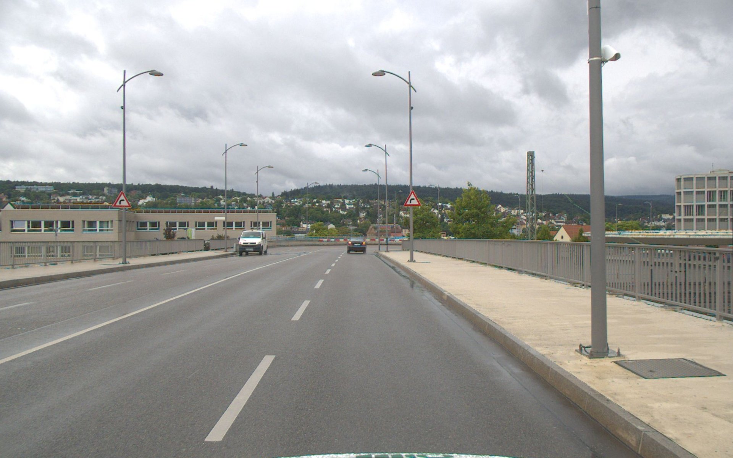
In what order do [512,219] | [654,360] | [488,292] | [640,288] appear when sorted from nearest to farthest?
[654,360] < [640,288] < [488,292] < [512,219]

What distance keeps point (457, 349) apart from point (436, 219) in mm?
55714

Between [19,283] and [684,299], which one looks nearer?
[684,299]

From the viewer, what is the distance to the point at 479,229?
173 feet

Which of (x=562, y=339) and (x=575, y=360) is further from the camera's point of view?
(x=562, y=339)

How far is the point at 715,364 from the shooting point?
6.01 metres

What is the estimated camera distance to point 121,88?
93.6 ft

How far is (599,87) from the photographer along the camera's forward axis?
6.67 meters

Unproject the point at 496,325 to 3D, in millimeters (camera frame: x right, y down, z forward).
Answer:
(1798, 1395, 8976)

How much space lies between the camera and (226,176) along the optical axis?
2018 inches

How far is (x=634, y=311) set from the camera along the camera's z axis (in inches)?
381

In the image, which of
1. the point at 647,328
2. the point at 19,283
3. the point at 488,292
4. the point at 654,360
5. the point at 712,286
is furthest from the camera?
the point at 19,283

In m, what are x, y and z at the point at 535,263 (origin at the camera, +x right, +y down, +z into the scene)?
(4.63, 1.04, 17.46)

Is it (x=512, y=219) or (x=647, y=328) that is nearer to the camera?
(x=647, y=328)

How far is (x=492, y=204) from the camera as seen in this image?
5562 cm

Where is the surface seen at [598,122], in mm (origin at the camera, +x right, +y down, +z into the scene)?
(2438, -1059, 6643)

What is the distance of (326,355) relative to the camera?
24.3 feet

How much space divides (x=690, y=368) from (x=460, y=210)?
49110 mm

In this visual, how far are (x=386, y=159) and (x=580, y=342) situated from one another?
44808mm

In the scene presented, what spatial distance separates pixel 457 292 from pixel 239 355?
7073 mm

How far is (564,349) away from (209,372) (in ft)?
12.8

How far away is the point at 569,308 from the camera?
1030 centimetres

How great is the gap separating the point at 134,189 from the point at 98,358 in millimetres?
23193
